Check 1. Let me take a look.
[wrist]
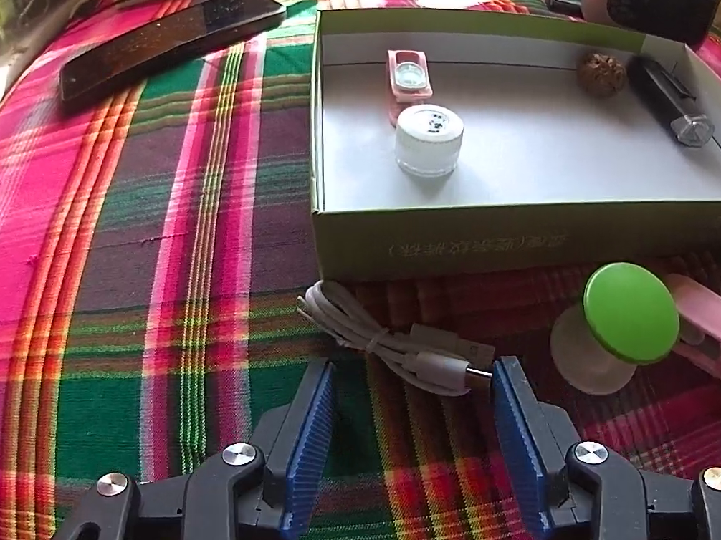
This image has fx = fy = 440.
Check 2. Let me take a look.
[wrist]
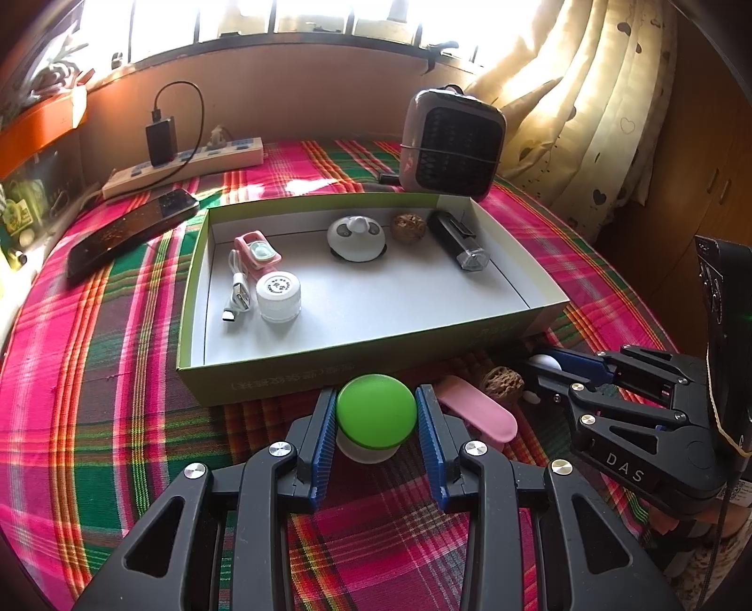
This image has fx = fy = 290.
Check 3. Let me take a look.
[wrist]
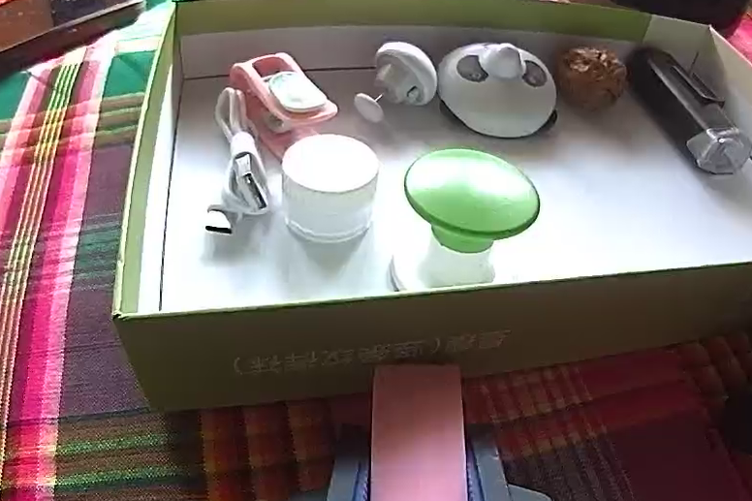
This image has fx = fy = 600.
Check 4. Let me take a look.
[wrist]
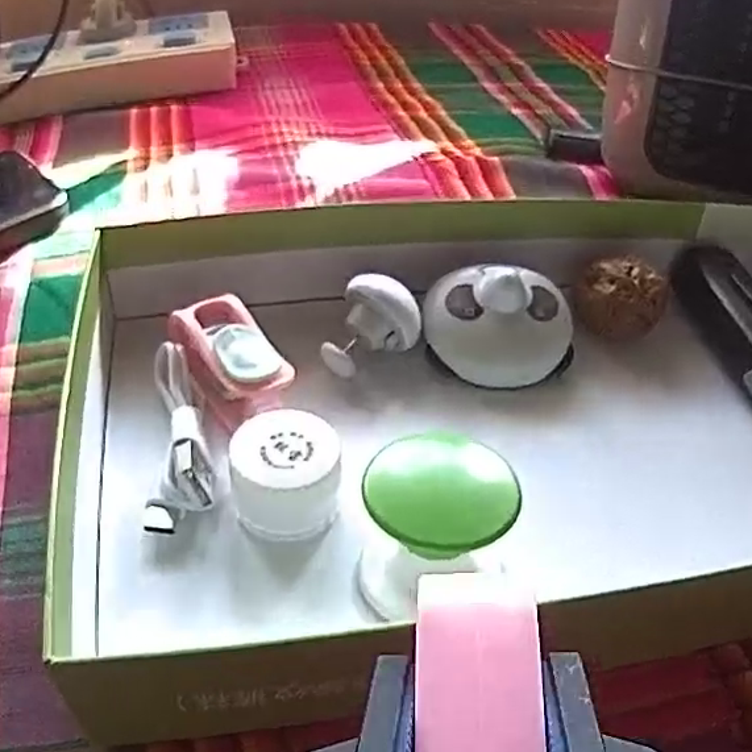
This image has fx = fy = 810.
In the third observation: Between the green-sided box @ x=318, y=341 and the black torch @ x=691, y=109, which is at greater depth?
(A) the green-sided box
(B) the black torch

(B) the black torch

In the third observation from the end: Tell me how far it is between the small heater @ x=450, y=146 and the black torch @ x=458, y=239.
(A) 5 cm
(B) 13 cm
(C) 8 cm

(B) 13 cm

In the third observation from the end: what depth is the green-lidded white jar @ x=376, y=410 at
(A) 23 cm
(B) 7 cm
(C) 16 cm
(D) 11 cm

(D) 11 cm

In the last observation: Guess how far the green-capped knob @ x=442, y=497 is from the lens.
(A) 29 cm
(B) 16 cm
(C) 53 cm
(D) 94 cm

(B) 16 cm

